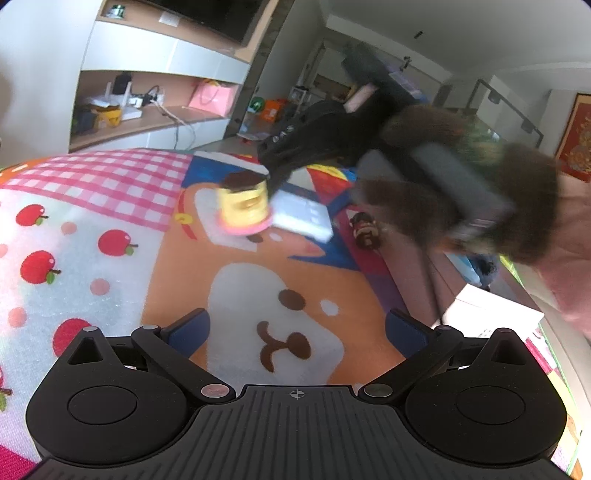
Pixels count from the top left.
Which of these two is further from the camera: the spot at pixel (323, 71), the dark television screen? Answer "none" if you can't see it.
Answer:
The spot at pixel (323, 71)
What distance separates the open wood-lined shelf @ (147, 110) from the spot at pixel (518, 296)? Answer "none" if you can't see it.
Answer:
Approx. 6ft
Point to the pink gift bag. Answer "none" if you can't see it.
Answer:
(212, 94)
